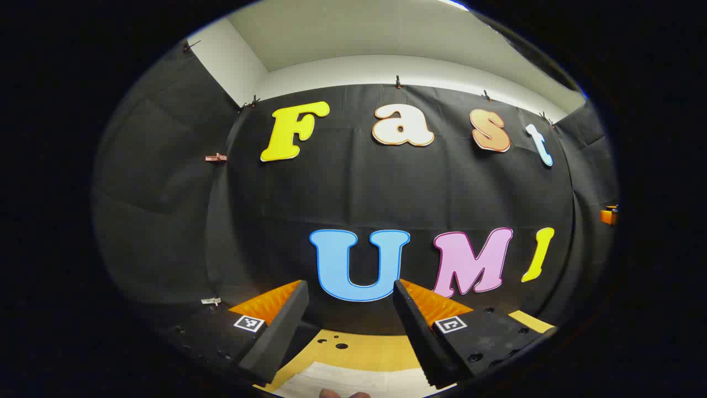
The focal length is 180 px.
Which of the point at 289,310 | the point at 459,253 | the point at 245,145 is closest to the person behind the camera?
the point at 289,310

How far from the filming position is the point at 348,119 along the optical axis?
1.836 ft

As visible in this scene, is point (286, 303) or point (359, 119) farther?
point (359, 119)

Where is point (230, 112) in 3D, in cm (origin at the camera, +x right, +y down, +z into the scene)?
(-62.2, -51.8, 62.2)

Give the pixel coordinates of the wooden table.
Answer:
[359, 351]

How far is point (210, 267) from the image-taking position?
19.52 inches

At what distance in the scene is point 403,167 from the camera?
501 millimetres

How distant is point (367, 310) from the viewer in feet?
1.640

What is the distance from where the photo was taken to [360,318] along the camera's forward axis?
511 millimetres

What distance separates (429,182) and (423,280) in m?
0.337

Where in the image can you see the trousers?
(353, 381)

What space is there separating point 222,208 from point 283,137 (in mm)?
397

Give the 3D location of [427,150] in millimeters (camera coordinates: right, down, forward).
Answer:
(236, -185, 501)

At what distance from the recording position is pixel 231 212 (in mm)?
558

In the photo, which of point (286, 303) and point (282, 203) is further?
point (282, 203)

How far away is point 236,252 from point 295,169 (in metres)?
0.424

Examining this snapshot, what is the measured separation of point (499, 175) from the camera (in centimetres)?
44.0

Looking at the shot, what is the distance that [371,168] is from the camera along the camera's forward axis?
51.3cm

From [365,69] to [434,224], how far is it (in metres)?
0.829
